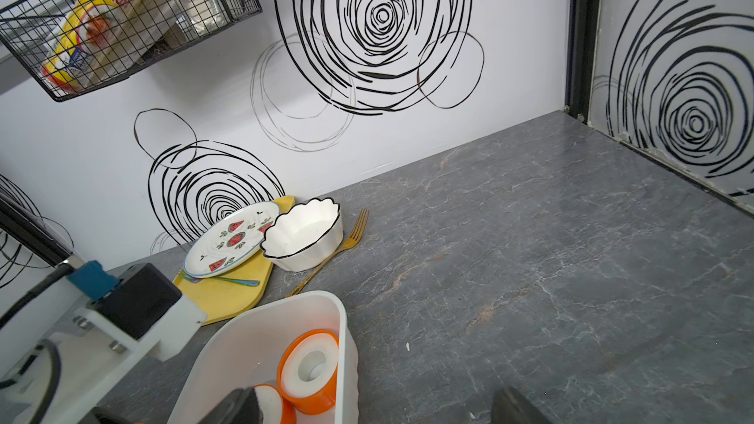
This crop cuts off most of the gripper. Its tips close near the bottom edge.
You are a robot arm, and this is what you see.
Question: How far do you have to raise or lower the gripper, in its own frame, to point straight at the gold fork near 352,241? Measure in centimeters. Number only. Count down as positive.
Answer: 12.3

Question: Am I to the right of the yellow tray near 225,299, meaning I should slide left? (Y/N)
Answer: Y.

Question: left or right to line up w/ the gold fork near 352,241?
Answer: left

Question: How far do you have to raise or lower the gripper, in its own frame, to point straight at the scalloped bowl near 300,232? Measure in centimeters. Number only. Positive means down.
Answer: 13.8

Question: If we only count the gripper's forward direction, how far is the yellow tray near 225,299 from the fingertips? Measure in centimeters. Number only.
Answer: 31.0

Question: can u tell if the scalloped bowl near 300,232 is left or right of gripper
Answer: left

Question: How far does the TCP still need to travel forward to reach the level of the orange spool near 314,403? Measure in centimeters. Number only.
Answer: 10.9

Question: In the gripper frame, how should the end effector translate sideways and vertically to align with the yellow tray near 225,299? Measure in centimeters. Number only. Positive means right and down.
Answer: [-24.2, 20.4]

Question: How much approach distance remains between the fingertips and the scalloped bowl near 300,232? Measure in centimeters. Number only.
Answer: 40.3

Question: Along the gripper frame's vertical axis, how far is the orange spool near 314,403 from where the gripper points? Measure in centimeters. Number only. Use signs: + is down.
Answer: 15.6

